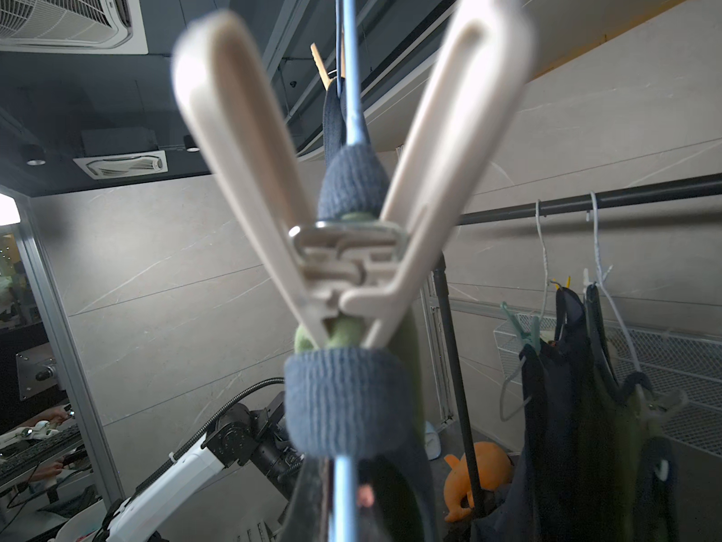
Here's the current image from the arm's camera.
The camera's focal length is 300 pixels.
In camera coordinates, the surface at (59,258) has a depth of 23.5 inches.
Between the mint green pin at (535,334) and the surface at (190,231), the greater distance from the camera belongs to the surface at (190,231).
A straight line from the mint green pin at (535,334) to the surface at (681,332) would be 16.5 inches long.
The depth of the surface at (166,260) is 27.6 inches.
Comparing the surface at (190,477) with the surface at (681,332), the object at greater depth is the surface at (681,332).
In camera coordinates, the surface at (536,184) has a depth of 28.8 inches.
